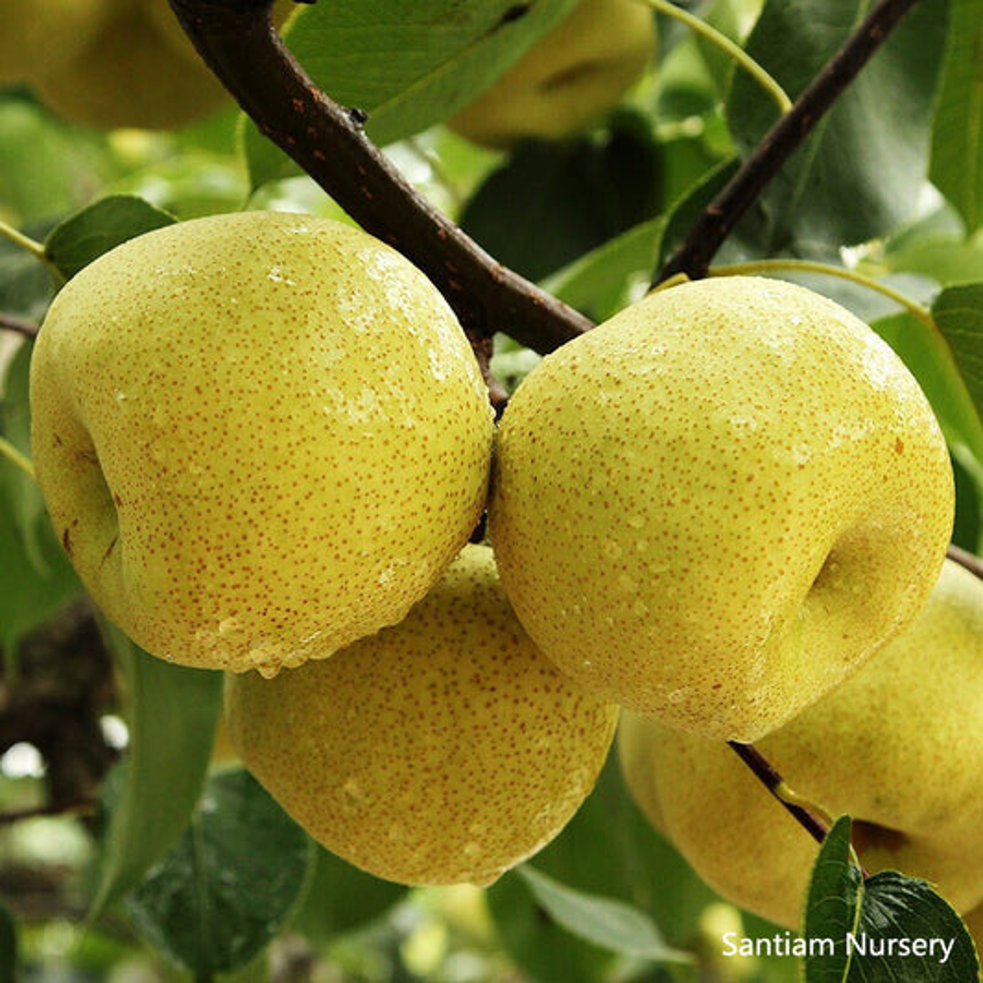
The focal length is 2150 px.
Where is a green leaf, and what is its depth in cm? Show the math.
Pixel: (157, 762)
Opposite edges: (94, 917), (176, 666)
Size in the image = √((176 - 94)² + (917 - 666)²) = 264 px
Actual size ≈ 5.8 cm
Depth = focal length · actual size / size in the image = 2150 · 5.8 / 264 = 47.2 cm
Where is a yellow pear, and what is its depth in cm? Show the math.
Pixel: (257, 438)
Opposite edges: (65, 290), (438, 578)
Size in the image = √((438 - 65)² + (578 - 290)²) = 471 px
Actual size ≈ 8.0 cm
Depth = focal length · actual size / size in the image = 2150 · 8.0 / 471 = 36.5 cm
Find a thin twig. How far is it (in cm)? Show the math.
Pixel: (777, 786)
Opposite edges: (734, 742), (823, 840)
Size in the image = √((823 - 734)² + (840 - 742)²) = 132 px
Actual size ≈ 2.5 cm
Depth = focal length · actual size / size in the image = 2150 · 2.5 / 132 = 40.7 cm
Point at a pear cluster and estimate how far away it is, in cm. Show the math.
Pixel: (371, 493)
Opposite edges: (39, 471), (932, 581)
Size in the image = √((932 - 39)² + (581 - 471)²) = 900 px
Actual size ≈ 15.5 cm
Depth = focal length · actual size / size in the image = 2150 · 15.5 / 900 = 37.0 cm
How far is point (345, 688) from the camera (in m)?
0.42
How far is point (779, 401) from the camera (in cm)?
36.4
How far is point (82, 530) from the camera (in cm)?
39.2
